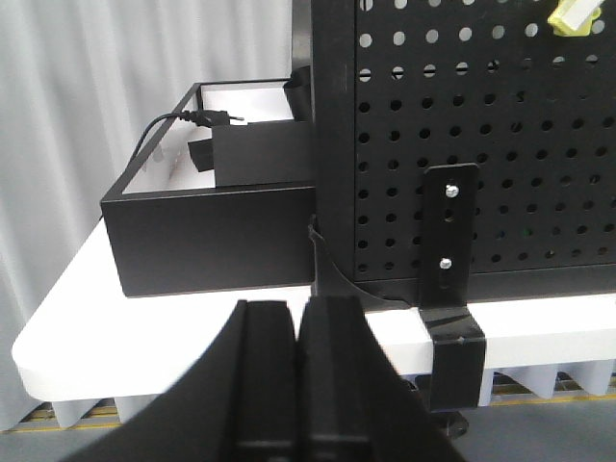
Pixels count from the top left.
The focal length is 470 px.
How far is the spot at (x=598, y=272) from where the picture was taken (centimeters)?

29.1 centimeters.

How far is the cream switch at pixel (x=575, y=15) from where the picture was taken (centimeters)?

21.2 centimeters.

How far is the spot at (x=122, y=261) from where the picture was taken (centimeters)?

30.7 centimeters.

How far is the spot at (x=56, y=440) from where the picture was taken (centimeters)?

121.9 centimeters.

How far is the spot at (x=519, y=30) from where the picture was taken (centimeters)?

22.9 centimeters.

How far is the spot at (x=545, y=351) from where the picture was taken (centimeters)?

28.0 centimeters.

